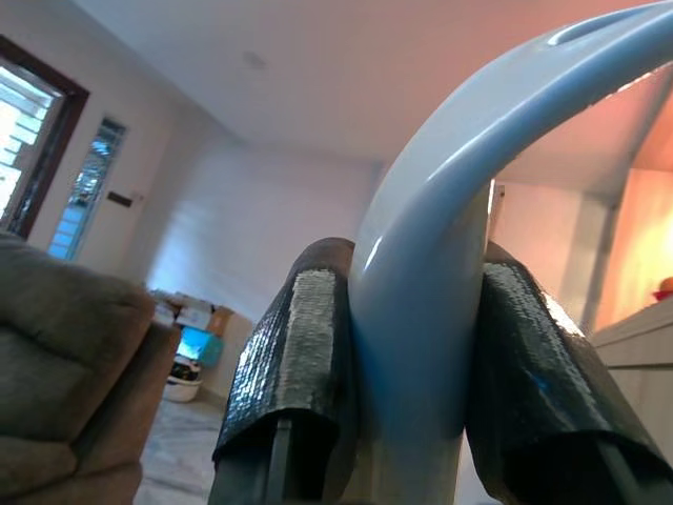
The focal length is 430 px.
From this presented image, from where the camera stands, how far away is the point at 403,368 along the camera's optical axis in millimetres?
65

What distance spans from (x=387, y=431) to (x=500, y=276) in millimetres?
32

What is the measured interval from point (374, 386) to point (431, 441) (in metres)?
0.015

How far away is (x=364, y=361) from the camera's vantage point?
0.066 metres

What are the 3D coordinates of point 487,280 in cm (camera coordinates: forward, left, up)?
(6.9, -2.4, -0.5)

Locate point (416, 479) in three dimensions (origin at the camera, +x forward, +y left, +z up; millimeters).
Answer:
(75, -14, -41)

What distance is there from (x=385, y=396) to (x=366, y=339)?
0.41 inches

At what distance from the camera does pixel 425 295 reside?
6.0cm

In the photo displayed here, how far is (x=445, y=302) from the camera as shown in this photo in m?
0.061

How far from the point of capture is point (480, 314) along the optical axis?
0.219 feet

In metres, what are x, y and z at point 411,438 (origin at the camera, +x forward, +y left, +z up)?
(0.071, -0.012, -0.032)

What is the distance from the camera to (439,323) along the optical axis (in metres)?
0.062

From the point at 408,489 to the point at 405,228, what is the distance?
49 millimetres

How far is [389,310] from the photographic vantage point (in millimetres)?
62

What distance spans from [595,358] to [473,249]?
22 mm

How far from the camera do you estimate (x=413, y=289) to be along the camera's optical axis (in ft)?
0.197

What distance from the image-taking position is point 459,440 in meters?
0.074
